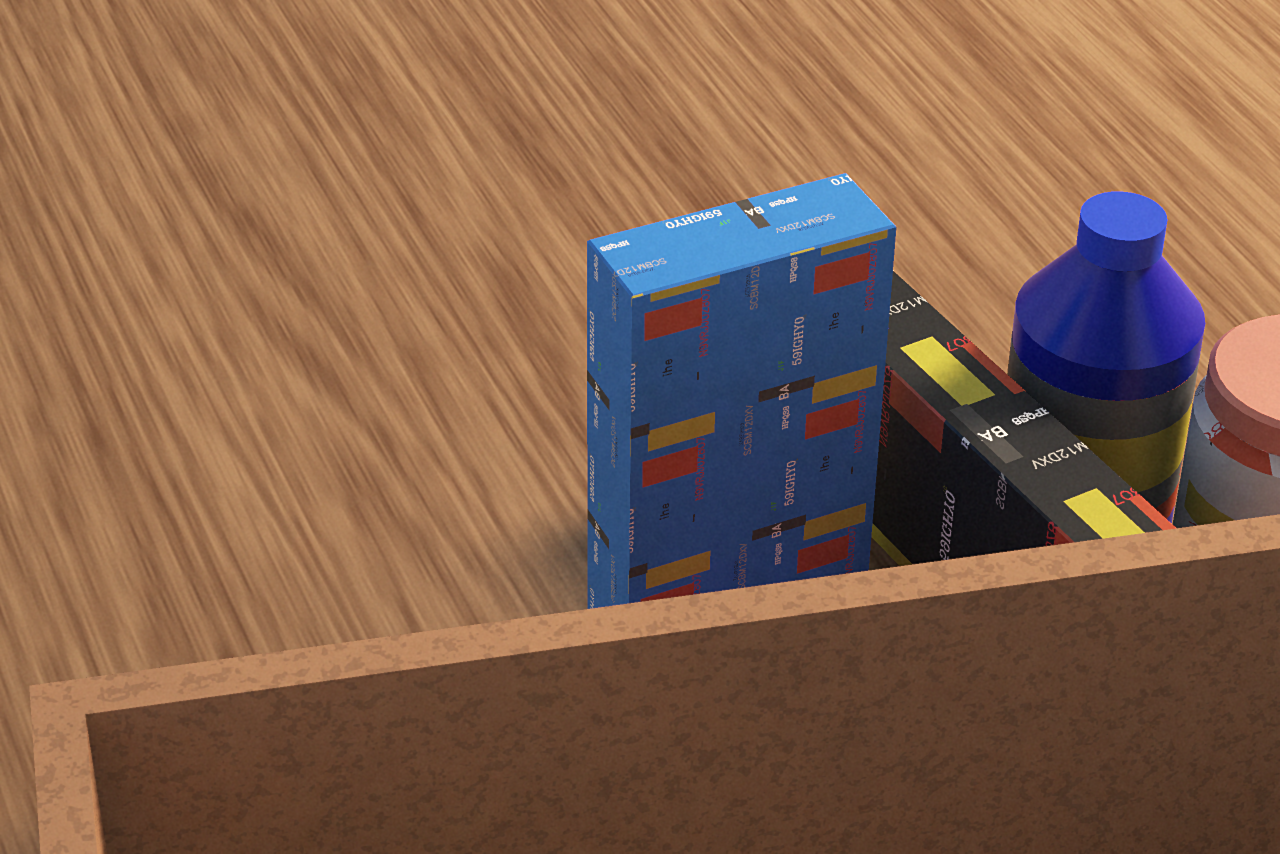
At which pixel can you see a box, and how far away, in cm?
[736,394], 93.5 cm

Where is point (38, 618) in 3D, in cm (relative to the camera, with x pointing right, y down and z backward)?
(-21.7, 6.9, -102.0)

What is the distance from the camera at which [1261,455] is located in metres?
0.966

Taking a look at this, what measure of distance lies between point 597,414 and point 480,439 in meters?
0.161

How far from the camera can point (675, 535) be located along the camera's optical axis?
0.962 metres

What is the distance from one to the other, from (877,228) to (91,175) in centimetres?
45.5

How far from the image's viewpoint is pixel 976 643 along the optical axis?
797 mm

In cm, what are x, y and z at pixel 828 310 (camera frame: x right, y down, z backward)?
(6.2, -3.8, -93.1)

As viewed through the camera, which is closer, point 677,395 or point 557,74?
point 677,395

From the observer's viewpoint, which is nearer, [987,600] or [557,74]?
[987,600]

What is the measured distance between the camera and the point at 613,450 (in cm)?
94.4

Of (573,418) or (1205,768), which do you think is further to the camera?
(573,418)

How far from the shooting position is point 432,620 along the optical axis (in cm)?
102.2

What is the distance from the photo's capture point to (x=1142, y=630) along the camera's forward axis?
2.650 feet

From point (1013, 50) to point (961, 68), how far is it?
0.031 meters

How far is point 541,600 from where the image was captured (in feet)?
3.381

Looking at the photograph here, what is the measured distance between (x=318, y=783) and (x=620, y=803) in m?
0.088

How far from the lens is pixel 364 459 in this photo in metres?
1.092
